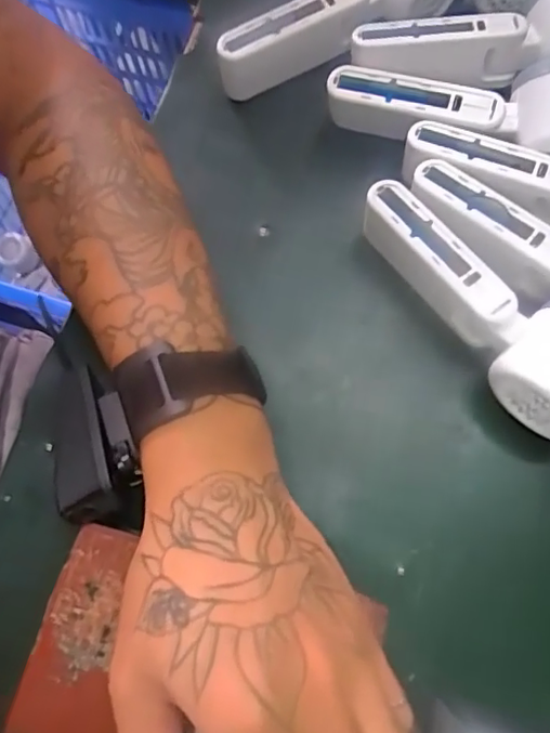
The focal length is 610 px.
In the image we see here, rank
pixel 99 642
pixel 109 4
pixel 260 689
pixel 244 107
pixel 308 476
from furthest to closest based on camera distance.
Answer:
pixel 109 4
pixel 244 107
pixel 308 476
pixel 99 642
pixel 260 689

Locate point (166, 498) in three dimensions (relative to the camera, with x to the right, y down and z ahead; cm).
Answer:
(-4.3, 5.2, 24.6)

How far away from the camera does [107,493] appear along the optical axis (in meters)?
0.266

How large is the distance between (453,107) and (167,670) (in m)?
0.309

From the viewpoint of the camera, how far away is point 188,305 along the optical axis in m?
0.278

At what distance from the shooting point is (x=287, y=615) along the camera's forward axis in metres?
0.222

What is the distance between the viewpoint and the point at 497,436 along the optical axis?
1.082ft

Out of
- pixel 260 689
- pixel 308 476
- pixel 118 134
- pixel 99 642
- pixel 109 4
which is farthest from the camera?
pixel 109 4

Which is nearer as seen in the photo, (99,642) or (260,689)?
(260,689)

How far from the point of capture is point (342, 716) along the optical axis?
21.5 centimetres

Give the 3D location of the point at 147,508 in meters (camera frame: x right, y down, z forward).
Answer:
(-0.051, 0.056, 0.248)

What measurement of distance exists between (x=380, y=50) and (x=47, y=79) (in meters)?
0.189

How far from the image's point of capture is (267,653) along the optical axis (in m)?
0.211

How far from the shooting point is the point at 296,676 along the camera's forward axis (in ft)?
0.695

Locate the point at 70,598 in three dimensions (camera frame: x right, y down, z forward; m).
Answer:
(-0.089, 0.101, 0.275)

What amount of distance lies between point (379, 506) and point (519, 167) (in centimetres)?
20.0

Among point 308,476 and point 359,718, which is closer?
point 359,718

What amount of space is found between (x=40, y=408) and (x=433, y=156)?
0.843ft

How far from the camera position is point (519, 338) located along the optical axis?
0.304 metres

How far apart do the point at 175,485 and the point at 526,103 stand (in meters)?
0.282

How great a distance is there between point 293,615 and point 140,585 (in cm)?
5.9

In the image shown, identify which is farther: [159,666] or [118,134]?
[118,134]

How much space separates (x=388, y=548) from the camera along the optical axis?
32.0 cm
